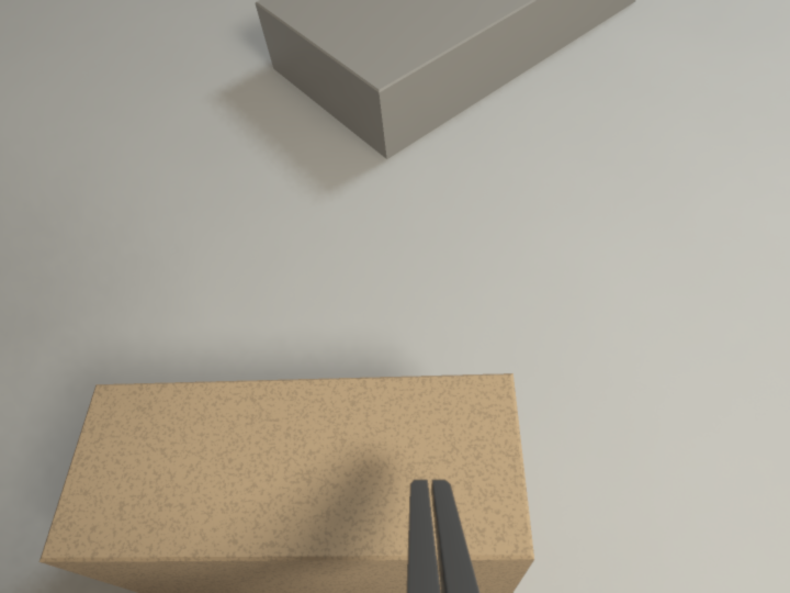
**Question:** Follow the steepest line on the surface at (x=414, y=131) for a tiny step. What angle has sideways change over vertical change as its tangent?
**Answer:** Approx. 0°.

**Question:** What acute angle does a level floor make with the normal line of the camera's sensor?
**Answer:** Approx. 56°.

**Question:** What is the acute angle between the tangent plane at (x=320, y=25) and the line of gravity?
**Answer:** Approx. 90°.

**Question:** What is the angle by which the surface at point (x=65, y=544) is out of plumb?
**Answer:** Approx. 90°.

